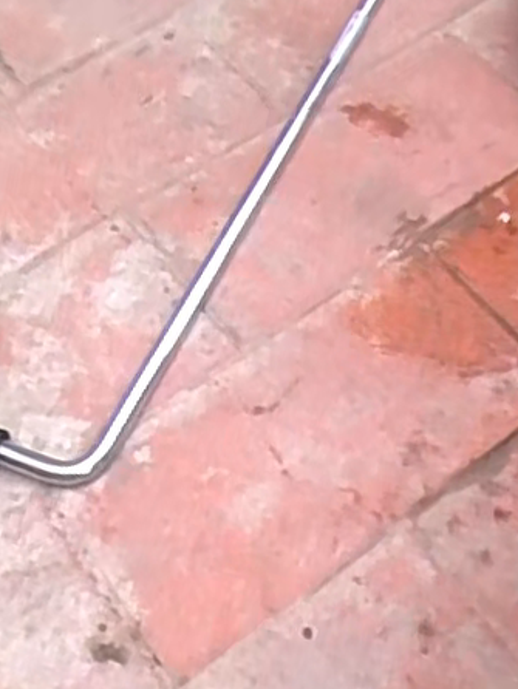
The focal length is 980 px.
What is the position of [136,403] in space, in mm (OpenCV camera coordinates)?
(-79, 38, 637)

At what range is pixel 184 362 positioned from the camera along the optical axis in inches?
25.48

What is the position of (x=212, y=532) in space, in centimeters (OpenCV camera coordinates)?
(-2.7, 11.2, 59.0)

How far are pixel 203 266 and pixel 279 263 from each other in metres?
0.05

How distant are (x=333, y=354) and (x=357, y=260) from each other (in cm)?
7.4

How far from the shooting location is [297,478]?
0.60 metres

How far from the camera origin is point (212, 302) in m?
0.67

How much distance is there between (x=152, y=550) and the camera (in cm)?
58.7

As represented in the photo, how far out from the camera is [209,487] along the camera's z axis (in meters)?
0.60

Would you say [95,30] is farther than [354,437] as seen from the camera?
Yes

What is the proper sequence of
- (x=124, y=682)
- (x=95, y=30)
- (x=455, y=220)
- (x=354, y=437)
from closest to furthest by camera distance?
(x=124, y=682) → (x=354, y=437) → (x=455, y=220) → (x=95, y=30)

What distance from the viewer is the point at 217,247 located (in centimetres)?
68.7

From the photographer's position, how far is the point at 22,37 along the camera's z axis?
2.636 feet

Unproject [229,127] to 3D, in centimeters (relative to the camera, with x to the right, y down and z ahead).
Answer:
(-2.2, -16.5, 73.6)

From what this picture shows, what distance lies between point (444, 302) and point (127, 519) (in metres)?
0.25

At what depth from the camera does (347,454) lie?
608mm

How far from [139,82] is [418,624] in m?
0.46

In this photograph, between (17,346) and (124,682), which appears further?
(17,346)

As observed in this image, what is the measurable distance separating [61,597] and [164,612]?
0.06 m

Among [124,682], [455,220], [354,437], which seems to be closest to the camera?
[124,682]

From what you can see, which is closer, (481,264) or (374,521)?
(374,521)

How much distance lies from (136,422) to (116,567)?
0.09 metres

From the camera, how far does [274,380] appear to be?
0.64 m
